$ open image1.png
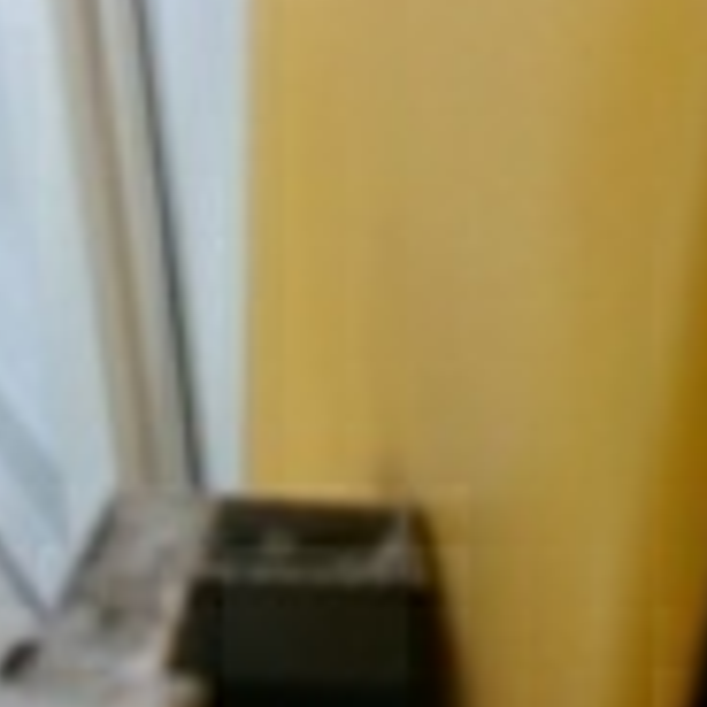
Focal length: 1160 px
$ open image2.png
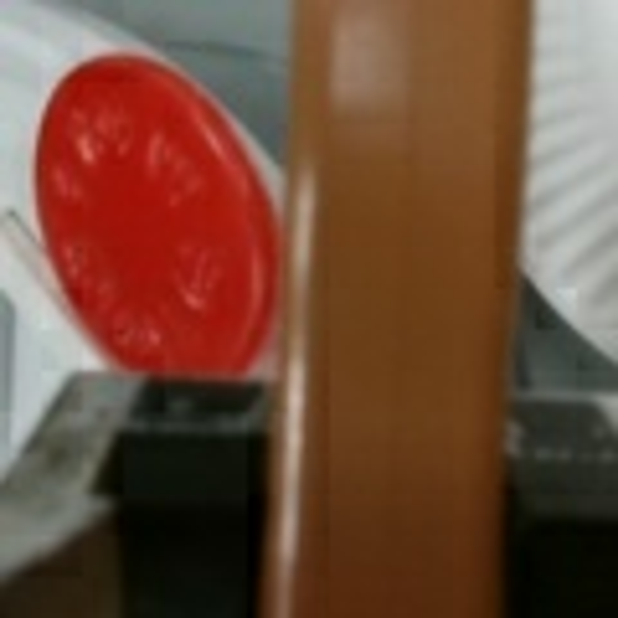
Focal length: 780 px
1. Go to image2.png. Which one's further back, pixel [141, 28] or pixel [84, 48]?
Pixel [141, 28]
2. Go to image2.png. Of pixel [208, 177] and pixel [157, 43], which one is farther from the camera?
Pixel [157, 43]
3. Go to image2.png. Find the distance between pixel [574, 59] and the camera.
19.2 centimetres
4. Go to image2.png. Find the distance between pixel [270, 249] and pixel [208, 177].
1.6 centimetres
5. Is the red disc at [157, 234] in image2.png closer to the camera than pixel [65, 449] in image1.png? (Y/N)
N
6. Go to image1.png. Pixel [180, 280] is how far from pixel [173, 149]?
1.1 centimetres
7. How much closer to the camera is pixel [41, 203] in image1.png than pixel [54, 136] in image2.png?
5.3 centimetres
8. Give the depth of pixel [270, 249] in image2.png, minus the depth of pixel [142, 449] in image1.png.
2.7 centimetres
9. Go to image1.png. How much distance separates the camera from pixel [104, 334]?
10.1 centimetres
